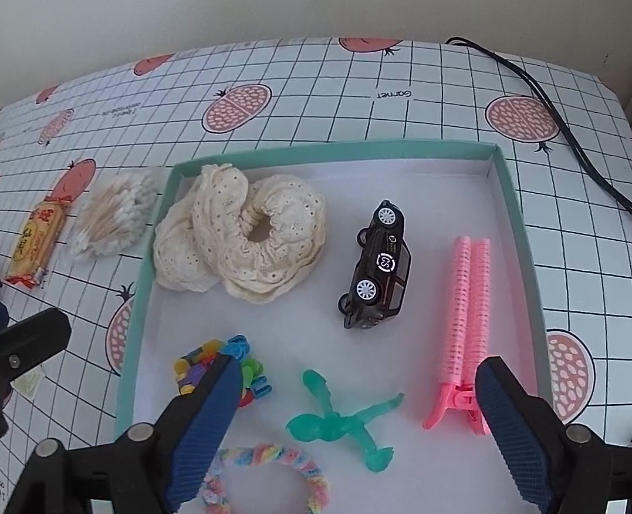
### What depth does the camera see the spot at <579, 489> at? No need to be exact.
Approximately 45 millimetres

### What depth does the camera see the spot at <539, 393> at? No need to be exact.
Approximately 145 millimetres

### What depth does the camera see the spot at <624, 431> at? No need to be exact.
Approximately 136 millimetres

### What depth does the camera see the spot at <55, 221> at? No need to be exact.
Approximately 280 millimetres

### What depth does the camera see the spot at <245, 101> at? No need to be exact.
Approximately 312 millimetres

### What depth does the camera see the spot at <152, 157> at? No need to be exact.
Approximately 304 millimetres

